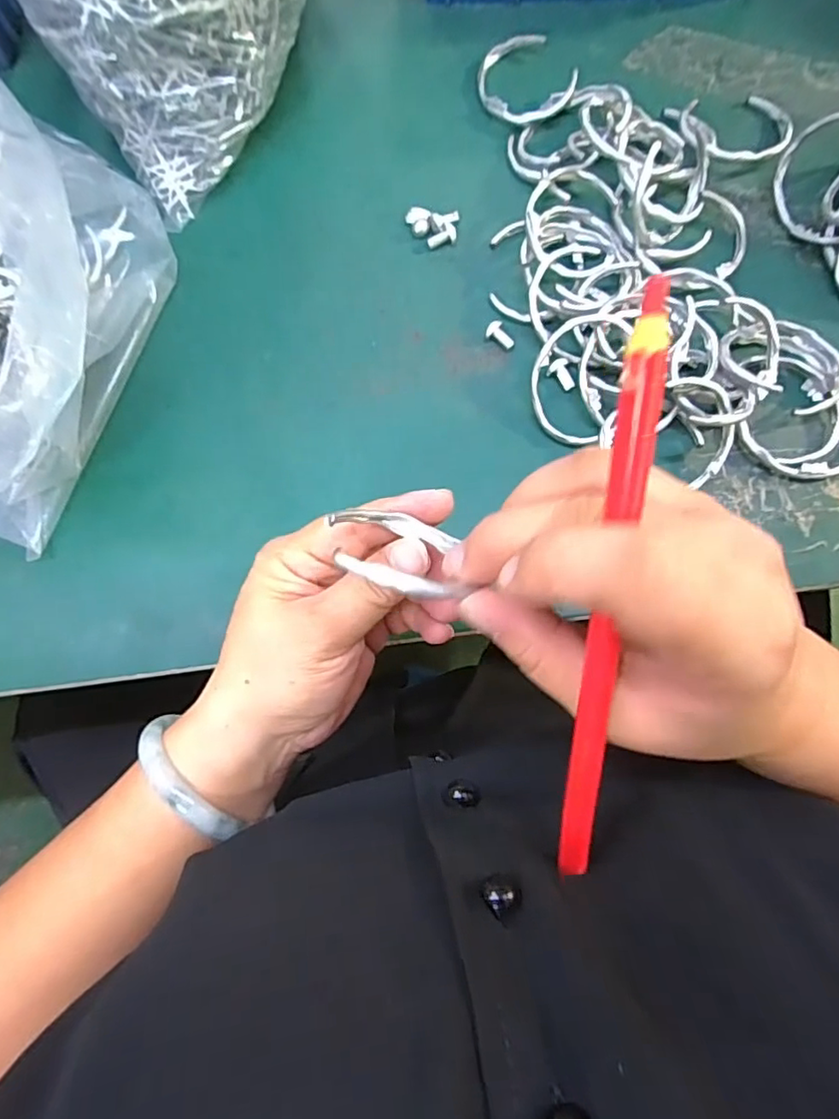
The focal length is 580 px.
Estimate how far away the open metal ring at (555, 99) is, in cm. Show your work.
Edges: (477, 81), (577, 81)
Physical span ≈ 6.3 cm
Apparent span = 577 - 477 = 100 px
Distance from the camera = focal length · physical span / apparent span = 580 · 6.3 / 100 = 36.5 cm
